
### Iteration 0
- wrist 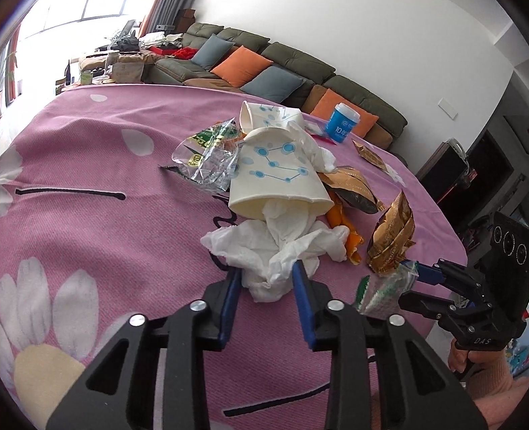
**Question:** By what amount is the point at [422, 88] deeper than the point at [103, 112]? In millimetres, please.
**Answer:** 857

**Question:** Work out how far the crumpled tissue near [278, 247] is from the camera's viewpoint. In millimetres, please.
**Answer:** 134

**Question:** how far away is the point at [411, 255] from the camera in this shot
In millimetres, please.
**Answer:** 232


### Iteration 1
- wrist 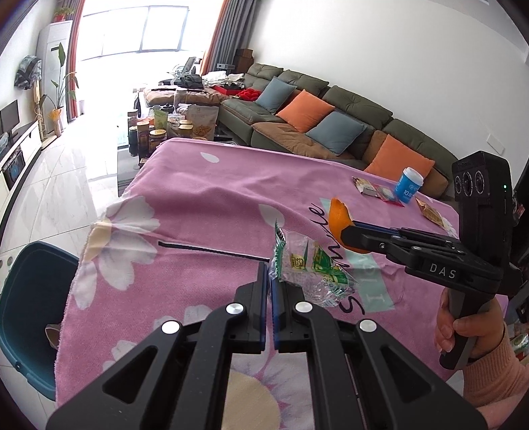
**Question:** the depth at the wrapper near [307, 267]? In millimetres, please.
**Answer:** 121

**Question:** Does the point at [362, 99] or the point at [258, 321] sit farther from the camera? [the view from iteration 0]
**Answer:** point at [362, 99]

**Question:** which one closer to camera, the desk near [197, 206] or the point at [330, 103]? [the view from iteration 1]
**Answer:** desk near [197, 206]

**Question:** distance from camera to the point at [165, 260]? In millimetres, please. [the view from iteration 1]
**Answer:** 170

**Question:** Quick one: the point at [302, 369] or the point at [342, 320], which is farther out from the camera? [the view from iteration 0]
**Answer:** point at [302, 369]

